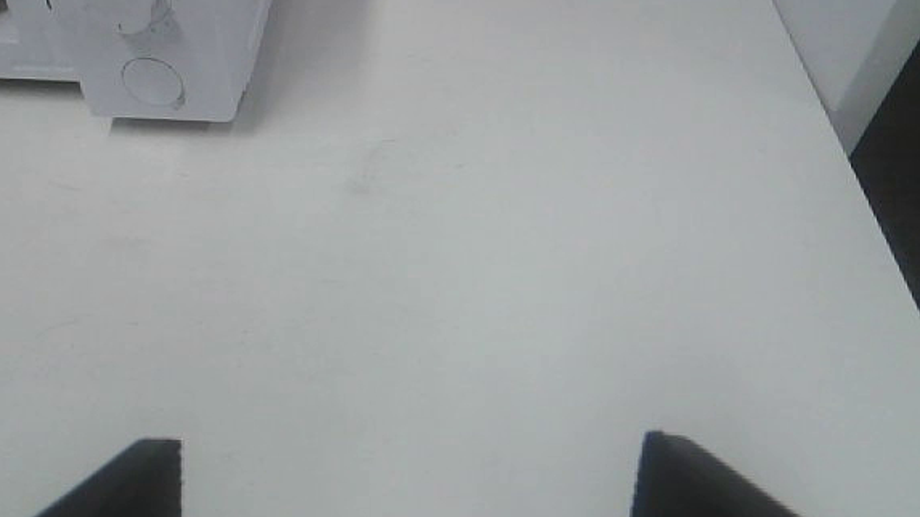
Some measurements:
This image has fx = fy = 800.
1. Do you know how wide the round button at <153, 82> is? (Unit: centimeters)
About 4 cm.
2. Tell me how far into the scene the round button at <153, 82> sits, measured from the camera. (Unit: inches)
That's 19 in.
